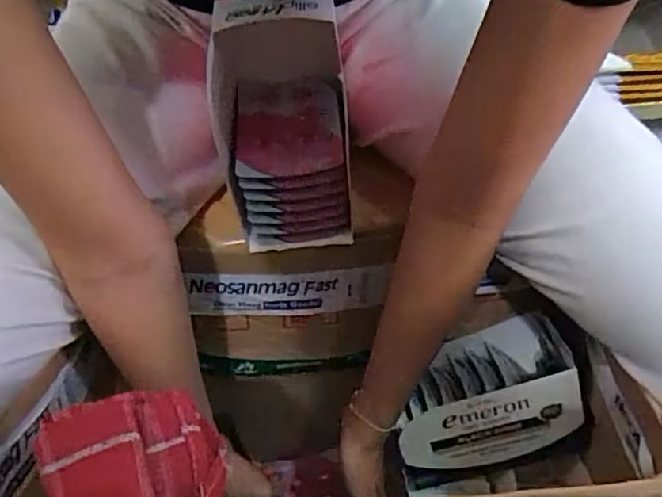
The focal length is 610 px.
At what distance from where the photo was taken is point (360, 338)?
1.873ft

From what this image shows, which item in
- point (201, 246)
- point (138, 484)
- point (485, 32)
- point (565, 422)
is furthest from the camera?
point (565, 422)

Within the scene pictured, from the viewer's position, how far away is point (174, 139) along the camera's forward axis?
45.0 centimetres

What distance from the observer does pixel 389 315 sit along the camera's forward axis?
468mm

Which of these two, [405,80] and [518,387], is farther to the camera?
[518,387]

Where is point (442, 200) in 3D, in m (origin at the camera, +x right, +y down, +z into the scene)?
(0.071, -0.030, 0.387)

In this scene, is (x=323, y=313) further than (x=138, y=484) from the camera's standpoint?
Yes

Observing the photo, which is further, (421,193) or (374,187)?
(374,187)

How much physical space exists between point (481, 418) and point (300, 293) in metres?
0.200

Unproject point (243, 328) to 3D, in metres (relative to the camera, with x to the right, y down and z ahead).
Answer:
(-0.081, 0.074, 0.560)

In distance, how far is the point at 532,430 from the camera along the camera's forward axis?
1.885 feet

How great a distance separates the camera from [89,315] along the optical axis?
39.1cm

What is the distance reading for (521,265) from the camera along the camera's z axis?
42.7 centimetres

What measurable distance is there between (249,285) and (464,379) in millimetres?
231

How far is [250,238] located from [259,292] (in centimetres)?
6.0

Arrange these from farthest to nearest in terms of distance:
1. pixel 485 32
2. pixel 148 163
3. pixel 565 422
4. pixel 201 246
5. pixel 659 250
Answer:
pixel 565 422
pixel 201 246
pixel 148 163
pixel 659 250
pixel 485 32

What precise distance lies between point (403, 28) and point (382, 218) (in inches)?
6.02

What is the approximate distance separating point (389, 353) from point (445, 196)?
5.64 inches

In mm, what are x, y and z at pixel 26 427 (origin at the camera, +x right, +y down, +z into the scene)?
(-195, 115, 385)

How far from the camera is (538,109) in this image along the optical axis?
1.046 ft

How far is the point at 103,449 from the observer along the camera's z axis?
0.940 feet

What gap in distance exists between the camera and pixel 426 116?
0.469 m

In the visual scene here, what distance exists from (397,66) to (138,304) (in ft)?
0.872
